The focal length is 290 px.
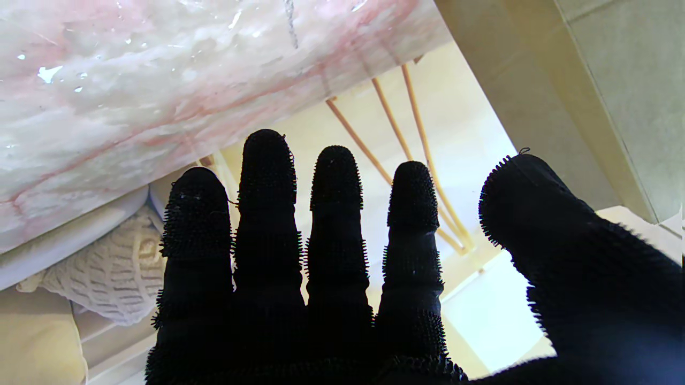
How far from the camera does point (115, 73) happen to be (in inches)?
7.68

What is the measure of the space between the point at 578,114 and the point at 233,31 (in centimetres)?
27.3

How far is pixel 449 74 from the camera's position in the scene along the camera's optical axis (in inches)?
23.41

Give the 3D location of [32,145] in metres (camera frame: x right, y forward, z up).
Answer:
(-0.237, 0.223, 0.040)

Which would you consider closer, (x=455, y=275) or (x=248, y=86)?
(x=248, y=86)

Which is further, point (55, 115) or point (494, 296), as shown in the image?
point (494, 296)

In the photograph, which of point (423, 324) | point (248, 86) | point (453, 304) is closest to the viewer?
point (423, 324)

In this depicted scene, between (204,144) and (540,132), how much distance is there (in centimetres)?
40.3

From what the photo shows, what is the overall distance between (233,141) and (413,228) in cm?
41.4

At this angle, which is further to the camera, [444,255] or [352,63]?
[444,255]

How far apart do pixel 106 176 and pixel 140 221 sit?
18.1 cm

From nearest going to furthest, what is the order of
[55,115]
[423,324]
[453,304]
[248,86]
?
[423,324]
[55,115]
[248,86]
[453,304]

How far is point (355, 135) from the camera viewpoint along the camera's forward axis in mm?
571

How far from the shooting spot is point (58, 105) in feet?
0.646

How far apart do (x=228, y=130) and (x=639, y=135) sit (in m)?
0.423

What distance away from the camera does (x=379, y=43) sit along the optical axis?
0.366 meters

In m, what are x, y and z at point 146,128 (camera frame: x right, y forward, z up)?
(-0.189, 0.288, 0.067)

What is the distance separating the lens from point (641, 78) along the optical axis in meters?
0.212

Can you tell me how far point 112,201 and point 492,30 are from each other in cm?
57.5

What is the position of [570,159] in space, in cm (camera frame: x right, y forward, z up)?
(20.5, 25.6, 3.3)

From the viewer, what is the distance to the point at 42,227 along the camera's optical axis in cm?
40.8

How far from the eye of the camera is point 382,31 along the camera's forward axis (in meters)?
0.337

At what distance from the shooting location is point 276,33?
24.2cm
